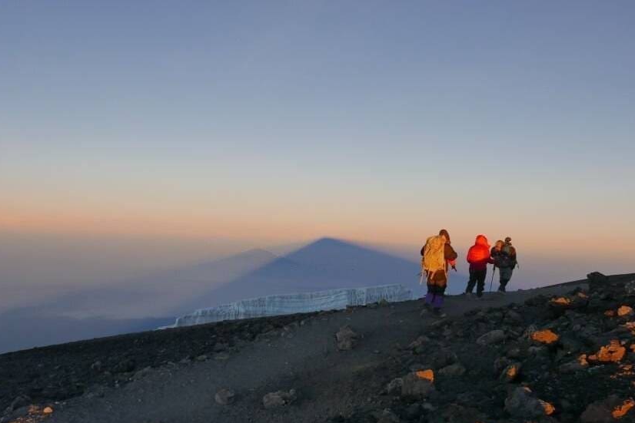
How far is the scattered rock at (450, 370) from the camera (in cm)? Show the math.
Edges: (438, 373), (465, 369)
Actual size ≈ 40.6 cm
Apparent size = √((465 - 438)² + (373 - 369)²) = 27 px
Focal length ≈ 510 px
Distance from the camera = focal length · actual size / apparent size = 510 · 40.6 / 27 = 766.9 cm
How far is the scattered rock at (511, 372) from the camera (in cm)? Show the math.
Edges: (500, 373), (520, 373)
Actual size ≈ 26.0 cm
Apparent size = 520 - 500 = 20 px
Distance from the camera = focal length · actual size / apparent size = 510 · 26.0 / 20 = 663.0 cm
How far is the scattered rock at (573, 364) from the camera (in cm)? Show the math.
Edges: (559, 370), (586, 359)
Actual size ≈ 37.0 cm
Apparent size = √((586 - 559)² + (370 - 359)²) = 29 px
Distance from the camera = focal length · actual size / apparent size = 510 · 37.0 / 29 = 650.7 cm
